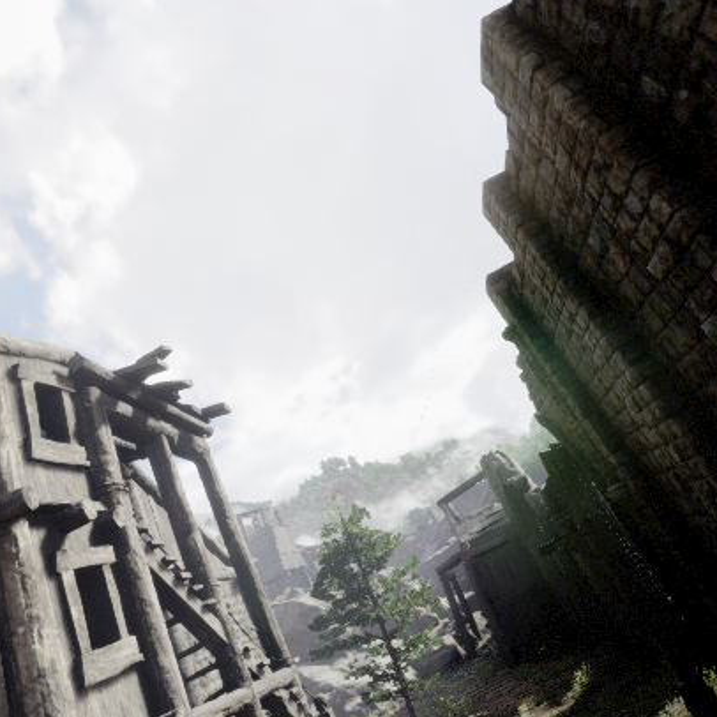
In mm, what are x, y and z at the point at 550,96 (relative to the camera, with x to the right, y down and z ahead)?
(2517, -3493, 7294)

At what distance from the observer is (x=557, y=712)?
64.2 feet

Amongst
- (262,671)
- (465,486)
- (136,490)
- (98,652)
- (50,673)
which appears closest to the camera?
(50,673)

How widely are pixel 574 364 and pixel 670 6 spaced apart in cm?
1020

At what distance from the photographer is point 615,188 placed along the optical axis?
7146 mm

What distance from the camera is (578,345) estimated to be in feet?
43.8

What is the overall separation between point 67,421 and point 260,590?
5977mm

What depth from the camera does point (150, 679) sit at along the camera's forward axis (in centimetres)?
782

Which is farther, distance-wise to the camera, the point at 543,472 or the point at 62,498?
the point at 543,472

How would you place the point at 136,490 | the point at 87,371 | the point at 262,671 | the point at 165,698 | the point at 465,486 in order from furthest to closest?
the point at 465,486, the point at 136,490, the point at 262,671, the point at 87,371, the point at 165,698

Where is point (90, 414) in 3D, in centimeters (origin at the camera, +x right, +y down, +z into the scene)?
(-449, 89, 931)

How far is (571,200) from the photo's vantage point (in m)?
9.41

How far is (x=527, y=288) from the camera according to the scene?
14.7 m

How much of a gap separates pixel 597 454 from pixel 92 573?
39.9 ft

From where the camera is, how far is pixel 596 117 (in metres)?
6.88

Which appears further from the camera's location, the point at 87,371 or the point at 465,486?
the point at 465,486

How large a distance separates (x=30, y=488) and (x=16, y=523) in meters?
0.41

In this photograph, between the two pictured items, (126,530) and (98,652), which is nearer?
(98,652)

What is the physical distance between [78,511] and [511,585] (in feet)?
85.0

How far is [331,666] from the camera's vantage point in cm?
3601

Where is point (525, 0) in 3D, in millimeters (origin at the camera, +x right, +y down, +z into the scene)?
(2224, -4803, 7213)

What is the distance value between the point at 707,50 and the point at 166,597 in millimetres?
10024

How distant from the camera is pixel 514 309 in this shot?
16.0m
